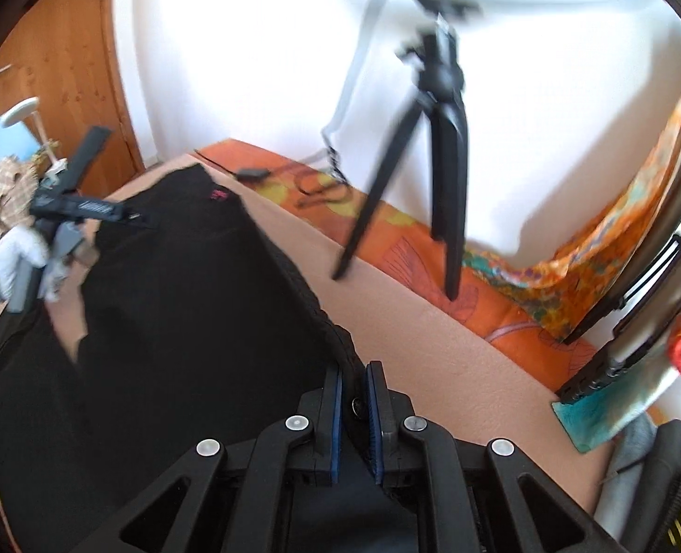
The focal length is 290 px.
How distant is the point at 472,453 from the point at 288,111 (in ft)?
1.450

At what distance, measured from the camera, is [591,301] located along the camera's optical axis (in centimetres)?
15.8

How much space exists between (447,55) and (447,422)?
0.228m

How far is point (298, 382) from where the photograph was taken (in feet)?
0.558

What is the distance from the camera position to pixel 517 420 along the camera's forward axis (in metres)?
0.155

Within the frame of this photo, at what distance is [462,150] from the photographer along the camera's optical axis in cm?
15.8

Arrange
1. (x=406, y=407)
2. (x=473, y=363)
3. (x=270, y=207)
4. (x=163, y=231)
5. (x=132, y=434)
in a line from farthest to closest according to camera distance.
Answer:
(x=270, y=207) > (x=163, y=231) > (x=473, y=363) > (x=132, y=434) > (x=406, y=407)

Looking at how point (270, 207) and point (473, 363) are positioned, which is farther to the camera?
point (270, 207)

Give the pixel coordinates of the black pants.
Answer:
(170, 305)

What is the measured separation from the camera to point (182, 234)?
254 millimetres

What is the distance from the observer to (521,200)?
0.673ft

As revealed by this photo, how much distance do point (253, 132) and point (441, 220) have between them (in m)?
0.402

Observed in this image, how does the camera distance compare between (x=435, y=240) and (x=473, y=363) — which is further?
(x=435, y=240)

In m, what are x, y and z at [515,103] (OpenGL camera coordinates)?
(0.133, 0.137, -0.163)

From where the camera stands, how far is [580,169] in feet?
0.491

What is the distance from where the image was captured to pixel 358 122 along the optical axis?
0.297 m

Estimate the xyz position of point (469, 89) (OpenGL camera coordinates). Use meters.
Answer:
(0.105, 0.158, -0.185)

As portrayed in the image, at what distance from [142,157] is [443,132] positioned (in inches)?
68.76
